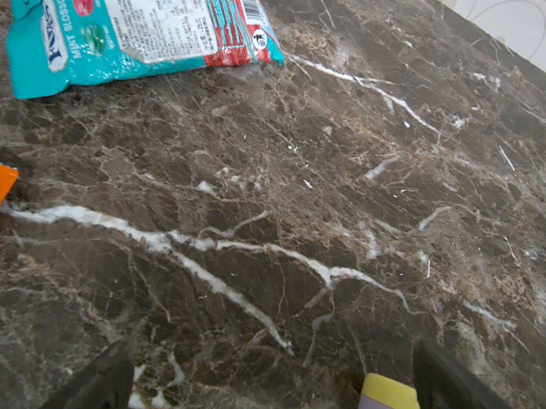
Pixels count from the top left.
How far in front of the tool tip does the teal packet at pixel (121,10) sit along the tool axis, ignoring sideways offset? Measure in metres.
Around 0.139 m to go.
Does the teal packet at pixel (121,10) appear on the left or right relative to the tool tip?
Easy: left.
